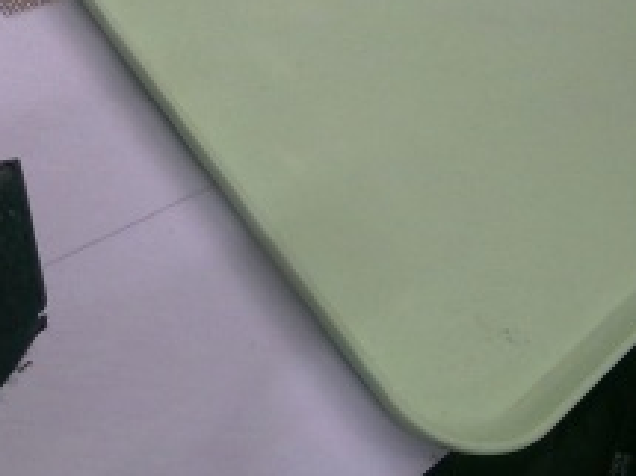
Give the pixel coordinates of the green tray. (Use "n/a" if it's out of view.) (x=510, y=113)
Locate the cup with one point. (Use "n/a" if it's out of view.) n/a
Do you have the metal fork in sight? no
How far is the spot at pixel (x=631, y=282) from where the picture was taken? Give it in m. Tell me briefly. I'd say 0.227 m.
